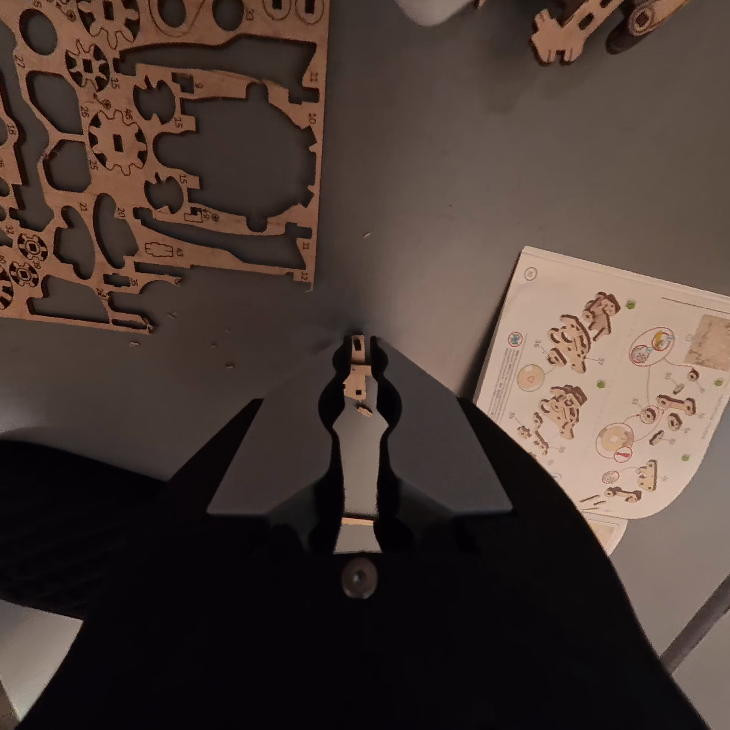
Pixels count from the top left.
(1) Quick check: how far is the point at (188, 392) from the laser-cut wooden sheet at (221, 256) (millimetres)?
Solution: Around 81 millimetres.
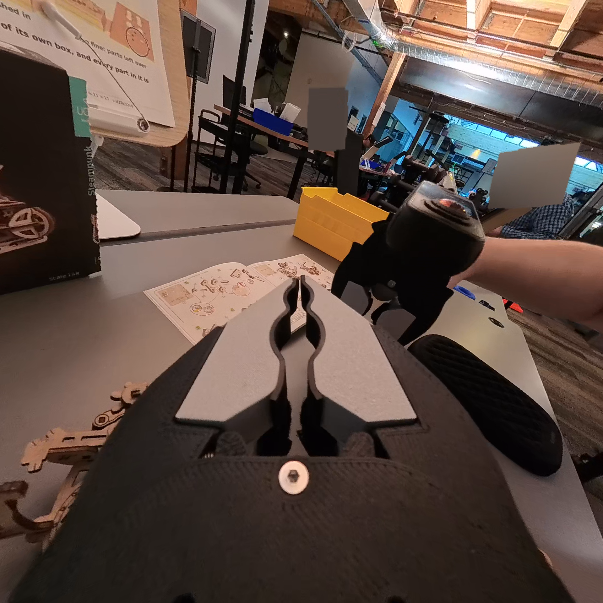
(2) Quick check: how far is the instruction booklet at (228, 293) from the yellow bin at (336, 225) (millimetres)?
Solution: Around 299 millimetres.
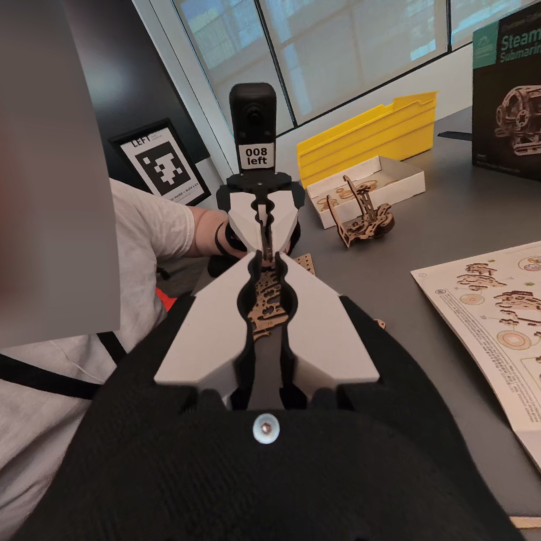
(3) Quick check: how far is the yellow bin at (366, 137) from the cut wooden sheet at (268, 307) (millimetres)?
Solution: Around 428 millimetres.
